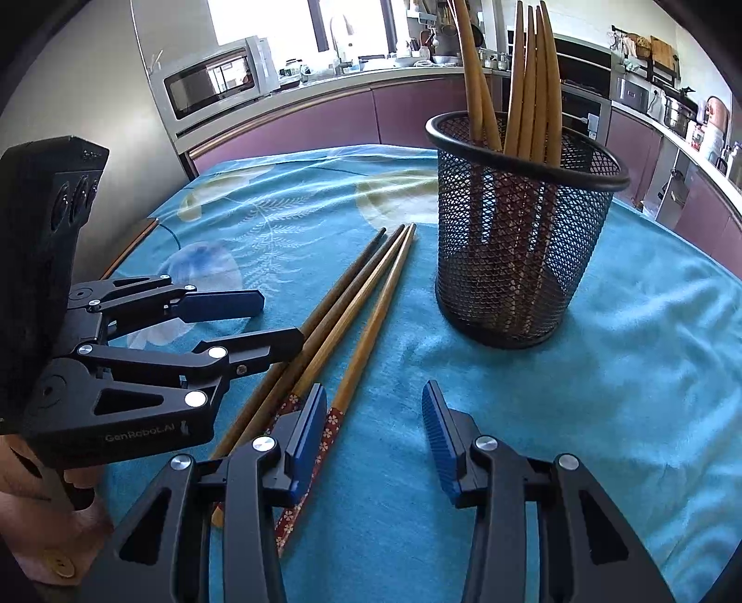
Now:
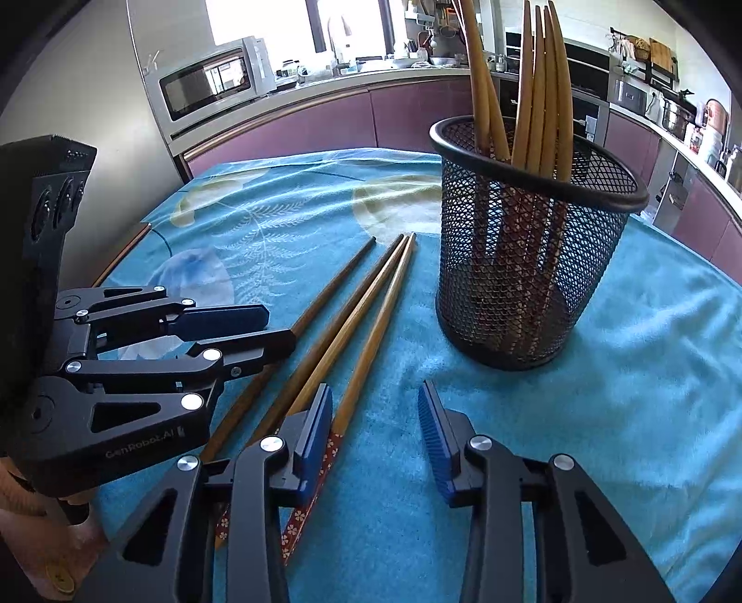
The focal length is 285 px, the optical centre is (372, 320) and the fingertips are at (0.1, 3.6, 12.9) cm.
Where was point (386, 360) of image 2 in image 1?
[387, 340]
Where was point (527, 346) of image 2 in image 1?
[522, 324]
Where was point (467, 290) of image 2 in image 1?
[463, 272]
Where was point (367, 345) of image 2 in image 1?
[369, 327]
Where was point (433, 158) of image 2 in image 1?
[433, 154]
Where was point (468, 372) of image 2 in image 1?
[466, 350]
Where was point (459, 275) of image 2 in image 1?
[455, 258]
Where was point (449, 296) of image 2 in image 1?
[447, 280]
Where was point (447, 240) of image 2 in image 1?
[445, 229]
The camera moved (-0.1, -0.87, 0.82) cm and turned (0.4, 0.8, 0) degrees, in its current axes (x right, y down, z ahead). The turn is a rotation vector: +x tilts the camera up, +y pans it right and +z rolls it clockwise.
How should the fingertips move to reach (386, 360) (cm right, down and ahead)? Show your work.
Match in image 1: (387, 340)
Lens distortion: small
Corrected for the turn = (387, 340) rotated by (-0.4, -0.8, 0) degrees = (383, 342)
Parallax in y = 342 − 360 = -18 px
Pixels from centre = 342 − 320 = 22 px
Depth = (focal length × move down − pixels from centre × move ahead) ÷ parallax = (285 × (-0.87) − 22 × 0.82) ÷ (-18) = (-247.95 − 18.04) ÷ (-18) = -265.99 ÷ (-18) = 14.8 cm
Right of the camera = (x − centre x) × depth ÷ focal length = (386 − 372) × 14.8 ÷ 285 = 0.7 cm
Down from the camera = (y − centre y) × depth ÷ focal length = (360 − 320) × 14.8 ÷ 285 = 2.1 cm
From the fingertips = (right, down, depth) − fingertips = (0.7, 2.1, 14.8) − (0.1, 3.6, 12.9) = (0.6, -1.5, 1.9) cm
Between the fingers? no
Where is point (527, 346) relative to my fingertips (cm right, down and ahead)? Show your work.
Match in image 1: (522, 324)
Lens distortion: too large to triangulate
Estimated depth ≈ 11.8 cm
Right of the camera ≈ 7.2 cm
Down from the camera ≈ 1.2 cm
From the fingertips = (right, down, depth) − fingertips = (7.2, 1.2, 11.8) − (0.1, 3.6, 12.9) = (7.1, -2.4, -1.1) cm
Between the fingers? no
